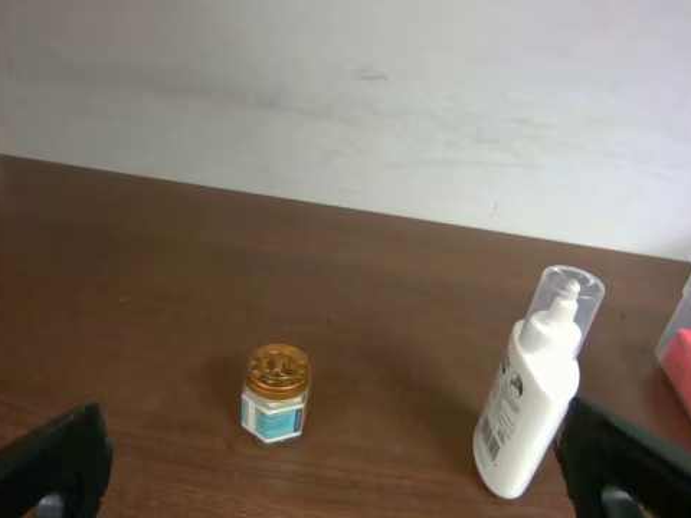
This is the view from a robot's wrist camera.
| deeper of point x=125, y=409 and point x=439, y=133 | point x=439, y=133 |
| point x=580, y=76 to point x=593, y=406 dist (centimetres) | 55.2 |
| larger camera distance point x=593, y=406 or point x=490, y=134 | point x=490, y=134 |
